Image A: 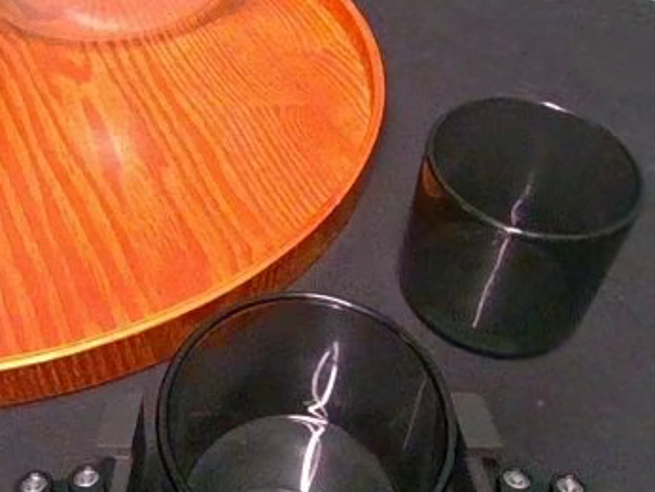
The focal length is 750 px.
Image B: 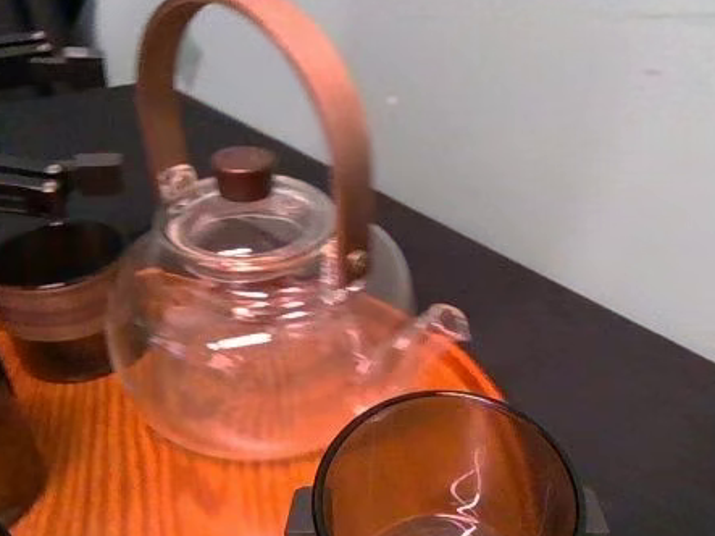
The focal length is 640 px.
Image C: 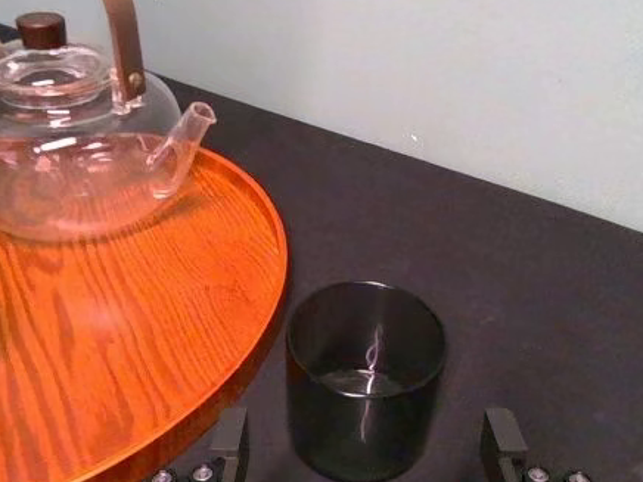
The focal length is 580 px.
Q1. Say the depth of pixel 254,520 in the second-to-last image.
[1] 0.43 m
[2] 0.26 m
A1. 2

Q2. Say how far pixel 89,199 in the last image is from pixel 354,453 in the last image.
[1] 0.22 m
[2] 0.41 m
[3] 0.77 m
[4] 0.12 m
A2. 1

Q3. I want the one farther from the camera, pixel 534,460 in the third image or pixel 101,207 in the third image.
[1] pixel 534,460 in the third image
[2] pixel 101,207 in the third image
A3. 2

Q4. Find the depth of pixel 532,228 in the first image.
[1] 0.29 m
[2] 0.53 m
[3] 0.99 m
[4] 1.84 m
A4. 1

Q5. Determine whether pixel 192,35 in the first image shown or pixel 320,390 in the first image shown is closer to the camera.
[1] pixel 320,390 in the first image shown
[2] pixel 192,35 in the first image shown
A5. 1

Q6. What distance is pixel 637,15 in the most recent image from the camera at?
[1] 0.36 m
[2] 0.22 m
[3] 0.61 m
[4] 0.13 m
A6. 1

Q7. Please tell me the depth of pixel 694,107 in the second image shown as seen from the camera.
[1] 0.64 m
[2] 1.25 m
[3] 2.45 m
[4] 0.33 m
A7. 4

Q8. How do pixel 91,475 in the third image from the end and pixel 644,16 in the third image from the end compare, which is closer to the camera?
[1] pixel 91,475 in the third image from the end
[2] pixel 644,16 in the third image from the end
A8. 1

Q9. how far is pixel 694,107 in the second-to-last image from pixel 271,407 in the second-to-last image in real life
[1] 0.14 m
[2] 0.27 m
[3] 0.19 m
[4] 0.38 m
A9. 2

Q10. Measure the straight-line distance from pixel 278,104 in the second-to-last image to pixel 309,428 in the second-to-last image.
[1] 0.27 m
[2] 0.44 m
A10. 2

